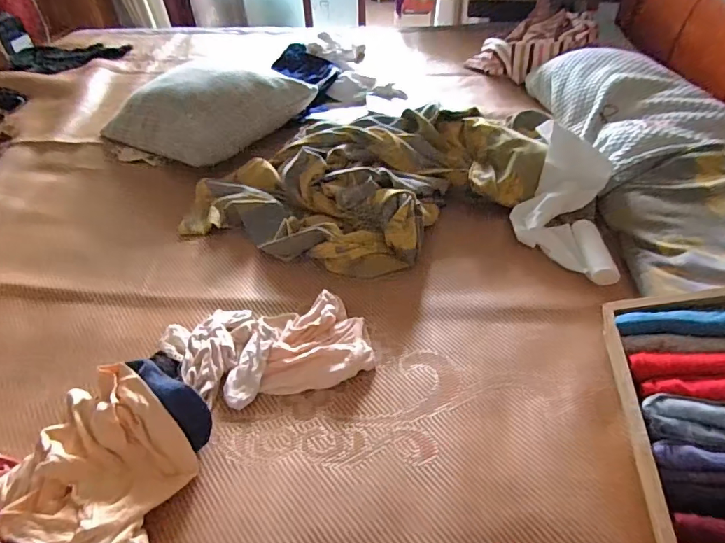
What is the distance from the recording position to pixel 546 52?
1.327m

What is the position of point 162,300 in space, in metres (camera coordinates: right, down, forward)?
(-0.344, 0.050, 0.798)

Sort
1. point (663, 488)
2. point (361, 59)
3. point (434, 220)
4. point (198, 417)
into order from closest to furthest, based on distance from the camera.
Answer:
point (663, 488)
point (198, 417)
point (434, 220)
point (361, 59)

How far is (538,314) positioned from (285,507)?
18.62 inches

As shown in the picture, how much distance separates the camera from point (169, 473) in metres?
0.557

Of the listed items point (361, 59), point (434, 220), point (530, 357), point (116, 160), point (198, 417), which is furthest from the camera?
point (361, 59)

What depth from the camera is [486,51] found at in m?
1.432

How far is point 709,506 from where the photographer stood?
18.85 inches

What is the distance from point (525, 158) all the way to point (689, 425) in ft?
1.854

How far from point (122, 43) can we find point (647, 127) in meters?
1.733

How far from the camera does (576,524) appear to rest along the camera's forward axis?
533 millimetres

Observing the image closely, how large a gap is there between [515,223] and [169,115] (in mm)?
822

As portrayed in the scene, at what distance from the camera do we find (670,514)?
1.562 feet

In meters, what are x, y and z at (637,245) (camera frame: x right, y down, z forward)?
(0.486, -0.046, 0.818)

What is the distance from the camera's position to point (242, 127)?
112.5 cm

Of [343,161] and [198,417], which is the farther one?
[343,161]

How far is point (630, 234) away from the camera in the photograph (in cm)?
83.5

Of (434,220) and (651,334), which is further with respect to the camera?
(434,220)

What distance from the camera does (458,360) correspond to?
69.2cm

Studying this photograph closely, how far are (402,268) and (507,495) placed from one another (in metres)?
0.401

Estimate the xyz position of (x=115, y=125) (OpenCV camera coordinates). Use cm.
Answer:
(-59.7, -35.3, 112.2)

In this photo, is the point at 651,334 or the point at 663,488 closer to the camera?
the point at 663,488

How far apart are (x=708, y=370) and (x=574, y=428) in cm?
17.0
